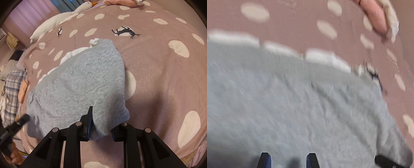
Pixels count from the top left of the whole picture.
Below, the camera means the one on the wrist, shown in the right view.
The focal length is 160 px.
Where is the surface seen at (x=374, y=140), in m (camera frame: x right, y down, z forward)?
(0.099, 0.080, 0.228)

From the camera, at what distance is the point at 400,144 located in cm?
22.8

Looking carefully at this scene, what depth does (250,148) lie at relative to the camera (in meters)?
0.146

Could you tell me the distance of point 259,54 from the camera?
0.680 feet

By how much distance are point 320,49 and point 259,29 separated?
130 millimetres

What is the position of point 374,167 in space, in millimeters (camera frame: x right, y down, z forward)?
(93, 111, 199)

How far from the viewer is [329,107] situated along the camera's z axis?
22.2 centimetres

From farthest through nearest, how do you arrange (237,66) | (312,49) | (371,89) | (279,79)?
(312,49)
(371,89)
(279,79)
(237,66)

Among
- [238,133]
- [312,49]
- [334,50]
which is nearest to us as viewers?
[238,133]

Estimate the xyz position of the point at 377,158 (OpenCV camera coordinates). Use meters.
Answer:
(0.098, 0.100, 0.207)

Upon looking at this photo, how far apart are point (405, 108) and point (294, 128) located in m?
0.390

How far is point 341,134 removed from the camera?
205 mm

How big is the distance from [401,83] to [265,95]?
518 mm

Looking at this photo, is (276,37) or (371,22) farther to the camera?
(371,22)

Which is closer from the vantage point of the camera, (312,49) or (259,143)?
(259,143)

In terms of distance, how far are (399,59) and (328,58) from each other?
575mm

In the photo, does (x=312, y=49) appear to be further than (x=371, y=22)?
No

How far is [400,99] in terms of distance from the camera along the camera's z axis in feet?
1.460

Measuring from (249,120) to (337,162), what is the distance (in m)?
0.112

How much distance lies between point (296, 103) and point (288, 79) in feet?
0.113

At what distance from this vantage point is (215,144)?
130mm

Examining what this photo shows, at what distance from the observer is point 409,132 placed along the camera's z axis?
369 mm

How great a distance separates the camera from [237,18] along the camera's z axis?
0.276 meters
